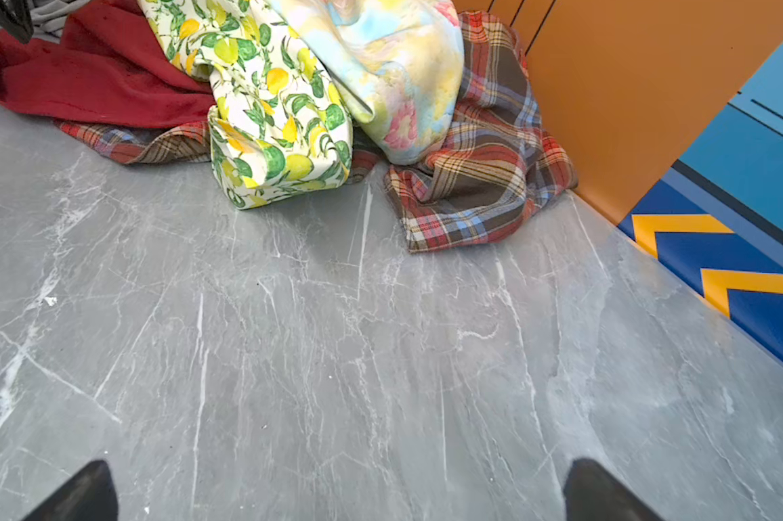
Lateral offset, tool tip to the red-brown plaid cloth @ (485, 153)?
Right by 5.4 in
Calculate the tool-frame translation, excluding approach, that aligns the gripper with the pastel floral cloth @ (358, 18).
Right by 0.9 in, then up by 2.1 in
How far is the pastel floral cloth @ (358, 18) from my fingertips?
Around 16.4 in
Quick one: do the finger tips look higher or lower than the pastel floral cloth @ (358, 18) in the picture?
Lower
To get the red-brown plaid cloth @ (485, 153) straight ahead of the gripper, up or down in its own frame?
Down
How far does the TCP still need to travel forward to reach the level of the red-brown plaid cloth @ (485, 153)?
Around 13.1 in
